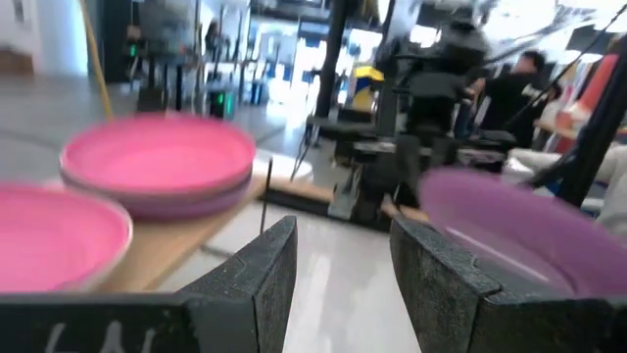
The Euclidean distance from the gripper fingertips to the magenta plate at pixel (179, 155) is 334 millimetres.
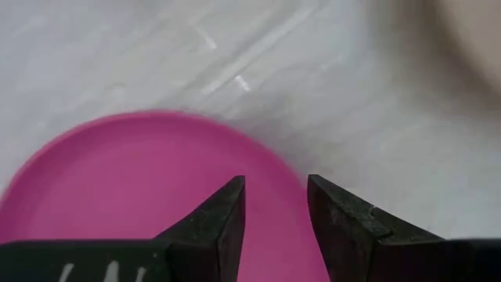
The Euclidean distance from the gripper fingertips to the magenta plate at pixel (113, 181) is 108 millimetres.
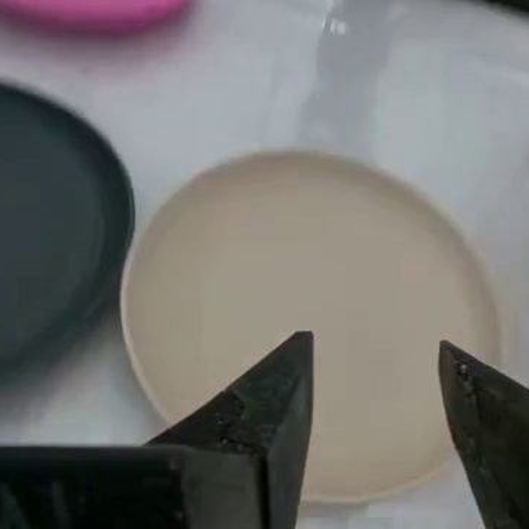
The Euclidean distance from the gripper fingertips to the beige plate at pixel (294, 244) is 179 millimetres.
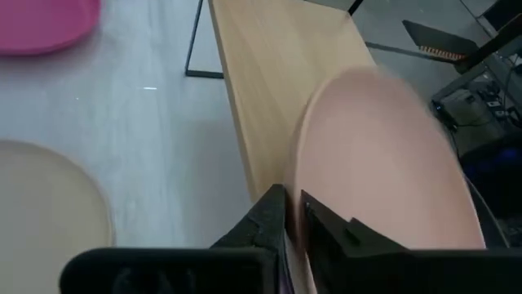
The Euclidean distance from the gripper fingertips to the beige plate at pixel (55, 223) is 246 millimetres.
